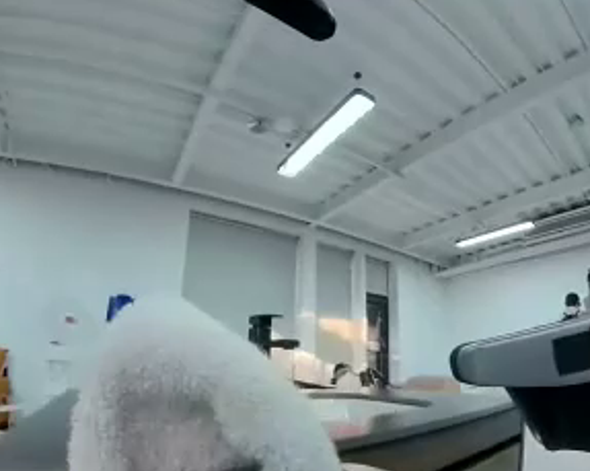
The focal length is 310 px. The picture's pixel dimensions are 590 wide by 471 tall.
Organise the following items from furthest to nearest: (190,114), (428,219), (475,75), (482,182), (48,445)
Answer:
(428,219)
(482,182)
(190,114)
(475,75)
(48,445)

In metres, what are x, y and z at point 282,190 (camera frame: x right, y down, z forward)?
(-0.160, -0.596, 4.139)

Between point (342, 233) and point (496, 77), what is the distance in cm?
307.2

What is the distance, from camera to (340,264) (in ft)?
15.60

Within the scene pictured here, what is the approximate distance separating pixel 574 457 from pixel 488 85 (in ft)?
8.87

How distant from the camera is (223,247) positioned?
12.549ft

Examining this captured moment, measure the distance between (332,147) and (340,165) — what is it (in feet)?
1.19

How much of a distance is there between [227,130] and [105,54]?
127.4cm

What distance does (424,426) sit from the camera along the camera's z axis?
31.8 cm

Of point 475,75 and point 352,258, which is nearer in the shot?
point 475,75

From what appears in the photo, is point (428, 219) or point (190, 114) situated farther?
point (428, 219)

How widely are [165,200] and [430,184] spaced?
3218 millimetres

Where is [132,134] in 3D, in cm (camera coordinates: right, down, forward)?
(-161.3, -107.2, 298.9)

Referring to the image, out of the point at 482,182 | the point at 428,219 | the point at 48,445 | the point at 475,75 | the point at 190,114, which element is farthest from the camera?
the point at 428,219

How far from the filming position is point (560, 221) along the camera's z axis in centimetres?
386.3

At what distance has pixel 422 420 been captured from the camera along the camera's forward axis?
336mm

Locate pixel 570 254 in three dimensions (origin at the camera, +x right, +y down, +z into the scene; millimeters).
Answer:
(4320, 55, 3974)

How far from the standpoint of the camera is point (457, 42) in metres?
2.04

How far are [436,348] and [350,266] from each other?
2.27 metres

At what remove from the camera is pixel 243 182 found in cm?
393.3

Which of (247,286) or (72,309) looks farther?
(247,286)

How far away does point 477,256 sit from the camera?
16.928 ft

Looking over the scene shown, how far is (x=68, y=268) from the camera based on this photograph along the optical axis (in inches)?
106.15
